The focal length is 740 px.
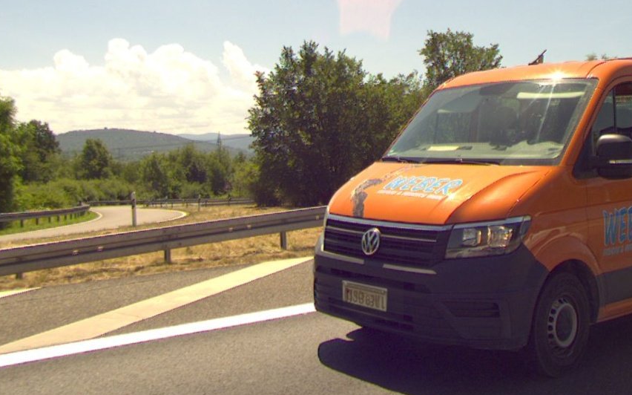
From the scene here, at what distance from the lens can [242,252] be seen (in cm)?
1086

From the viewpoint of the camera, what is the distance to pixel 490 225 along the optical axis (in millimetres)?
5077

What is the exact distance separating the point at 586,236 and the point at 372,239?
5.35 feet

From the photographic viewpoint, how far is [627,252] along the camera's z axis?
5.59 meters

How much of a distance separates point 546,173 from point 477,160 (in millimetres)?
686

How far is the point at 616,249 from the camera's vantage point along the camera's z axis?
5.40 m

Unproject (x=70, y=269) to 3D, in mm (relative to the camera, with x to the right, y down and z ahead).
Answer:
(-3093, 865, 9428)

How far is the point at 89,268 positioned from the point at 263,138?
30.1 meters

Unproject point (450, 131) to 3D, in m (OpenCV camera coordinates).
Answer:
(1.28, -0.61, 6.92)

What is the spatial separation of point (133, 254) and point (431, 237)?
6.22 m

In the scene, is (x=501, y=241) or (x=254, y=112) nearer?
(x=501, y=241)

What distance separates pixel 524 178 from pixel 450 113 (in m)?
1.81

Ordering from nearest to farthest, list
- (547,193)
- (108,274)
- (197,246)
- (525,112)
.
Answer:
(547,193) < (525,112) < (108,274) < (197,246)

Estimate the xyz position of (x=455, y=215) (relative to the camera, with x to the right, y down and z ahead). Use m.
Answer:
(1.01, 0.12, 5.28)

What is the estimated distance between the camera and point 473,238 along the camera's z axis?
199 inches

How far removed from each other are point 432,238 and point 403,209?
1.26ft

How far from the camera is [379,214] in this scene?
593cm

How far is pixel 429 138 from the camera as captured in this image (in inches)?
267

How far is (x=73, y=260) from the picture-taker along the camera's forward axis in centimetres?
923

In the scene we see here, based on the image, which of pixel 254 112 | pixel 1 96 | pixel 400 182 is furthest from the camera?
pixel 254 112

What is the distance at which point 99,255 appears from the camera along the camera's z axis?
9.46 meters

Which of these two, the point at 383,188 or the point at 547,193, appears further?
the point at 383,188
